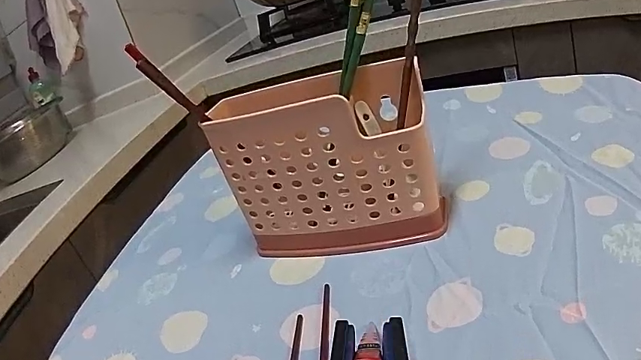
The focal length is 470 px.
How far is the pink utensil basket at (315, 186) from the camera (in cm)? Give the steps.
Real size ~ 16.0 cm
Edges: (306, 78), (341, 253)
Size in the image = sqrt((341 - 306)**2 + (253 - 78)**2) = 178 px
Distance = focal length * real size / size in the image = 470 * 16.0 / 178 = 42.2 cm
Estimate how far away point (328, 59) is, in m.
0.905
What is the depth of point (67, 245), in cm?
60.0
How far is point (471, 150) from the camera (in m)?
0.505
